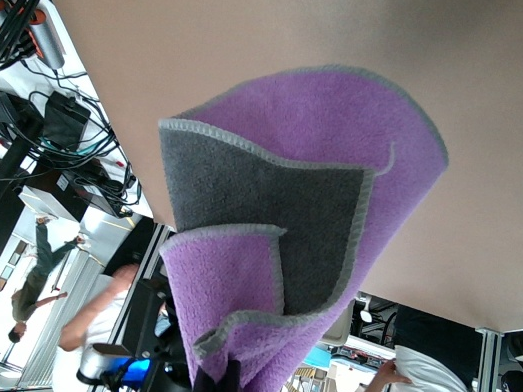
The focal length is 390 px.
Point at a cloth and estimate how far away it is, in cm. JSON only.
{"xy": [296, 173], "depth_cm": 16.9}
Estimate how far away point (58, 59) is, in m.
0.62
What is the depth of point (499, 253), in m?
0.73
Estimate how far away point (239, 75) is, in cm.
53.3
